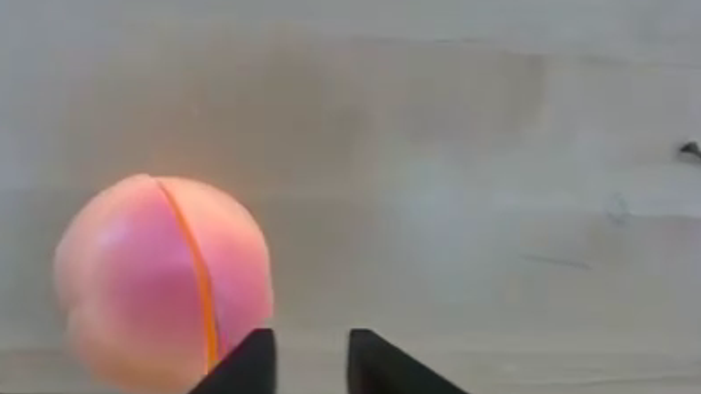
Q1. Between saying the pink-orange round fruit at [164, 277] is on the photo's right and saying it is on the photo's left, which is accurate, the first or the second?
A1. The second

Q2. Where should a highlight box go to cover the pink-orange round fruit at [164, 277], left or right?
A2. Left

